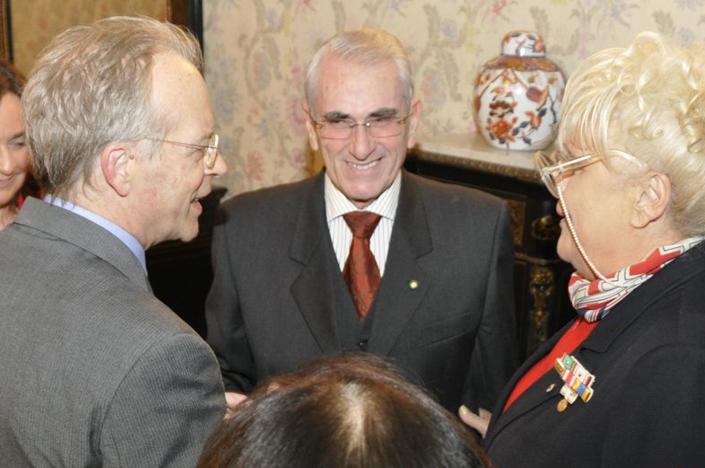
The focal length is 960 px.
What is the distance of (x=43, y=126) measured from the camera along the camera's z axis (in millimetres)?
1663

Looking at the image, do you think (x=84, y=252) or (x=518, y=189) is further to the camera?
(x=518, y=189)

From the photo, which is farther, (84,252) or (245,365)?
(245,365)

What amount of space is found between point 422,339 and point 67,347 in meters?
1.22

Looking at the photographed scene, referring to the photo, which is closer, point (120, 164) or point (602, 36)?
point (120, 164)

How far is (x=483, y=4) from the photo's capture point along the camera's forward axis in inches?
155

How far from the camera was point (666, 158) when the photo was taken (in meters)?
1.69

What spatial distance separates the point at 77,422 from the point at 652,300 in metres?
0.98

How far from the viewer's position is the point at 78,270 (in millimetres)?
1507

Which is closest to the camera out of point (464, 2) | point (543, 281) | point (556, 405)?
point (556, 405)

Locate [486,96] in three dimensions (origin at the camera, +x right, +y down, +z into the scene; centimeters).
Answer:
(48, -48, 348)

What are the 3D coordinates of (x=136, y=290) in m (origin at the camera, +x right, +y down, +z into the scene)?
(-0.33, 0.09, 1.50)

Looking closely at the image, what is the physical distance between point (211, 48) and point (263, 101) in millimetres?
520

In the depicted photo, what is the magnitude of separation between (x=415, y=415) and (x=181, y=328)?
2.17 ft

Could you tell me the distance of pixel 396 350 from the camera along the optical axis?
2.46 meters

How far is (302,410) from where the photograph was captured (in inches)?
33.2

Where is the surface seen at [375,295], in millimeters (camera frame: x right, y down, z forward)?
(60, 161, 2507)

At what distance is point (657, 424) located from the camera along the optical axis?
59.3 inches

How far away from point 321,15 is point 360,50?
208cm

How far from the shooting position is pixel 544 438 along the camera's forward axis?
1.66 m

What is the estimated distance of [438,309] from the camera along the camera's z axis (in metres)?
2.48

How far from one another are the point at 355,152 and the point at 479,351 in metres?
0.62

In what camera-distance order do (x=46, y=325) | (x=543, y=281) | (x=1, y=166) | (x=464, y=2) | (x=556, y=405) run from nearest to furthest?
(x=46, y=325)
(x=556, y=405)
(x=1, y=166)
(x=543, y=281)
(x=464, y=2)
